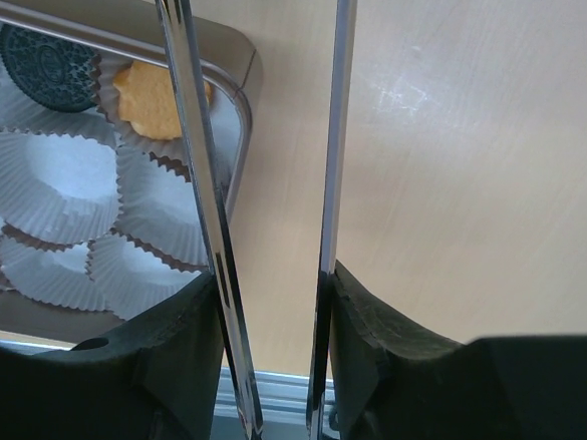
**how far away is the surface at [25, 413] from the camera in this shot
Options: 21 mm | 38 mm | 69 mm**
38 mm

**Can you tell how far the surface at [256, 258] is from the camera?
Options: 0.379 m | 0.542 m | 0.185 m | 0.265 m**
0.265 m

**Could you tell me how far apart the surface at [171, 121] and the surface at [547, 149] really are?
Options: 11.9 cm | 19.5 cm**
19.5 cm

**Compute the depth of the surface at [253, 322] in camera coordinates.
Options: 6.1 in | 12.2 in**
12.2 in

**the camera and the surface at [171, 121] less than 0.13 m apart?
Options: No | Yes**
No

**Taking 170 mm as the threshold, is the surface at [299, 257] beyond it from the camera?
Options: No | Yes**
Yes

